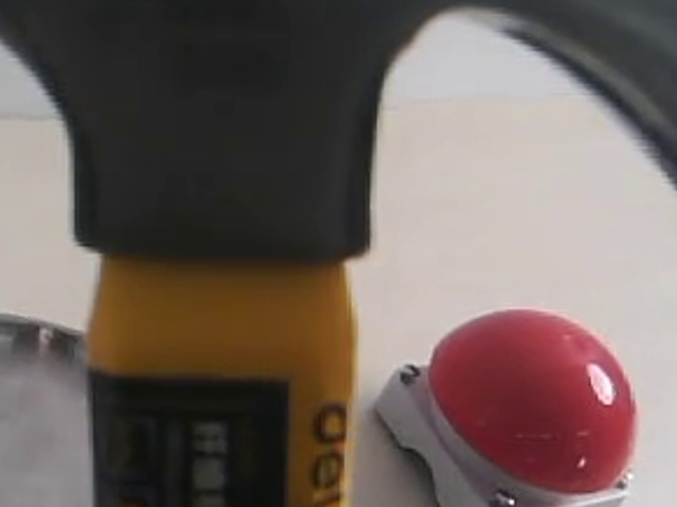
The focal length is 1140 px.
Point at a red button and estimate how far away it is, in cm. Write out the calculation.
Location: (526, 382)
Opposite edges: (466, 324), (620, 478)
Size in the image = sqrt((620 - 466)^2 + (478 - 324)^2) = 218 px
Actual size ≈ 8.9 cm
Depth = focal length * actual size / size in the image = 1140 * 8.9 / 218 = 46.5 cm
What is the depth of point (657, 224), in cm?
71.4
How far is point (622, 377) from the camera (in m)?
0.49
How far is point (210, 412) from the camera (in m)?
0.09
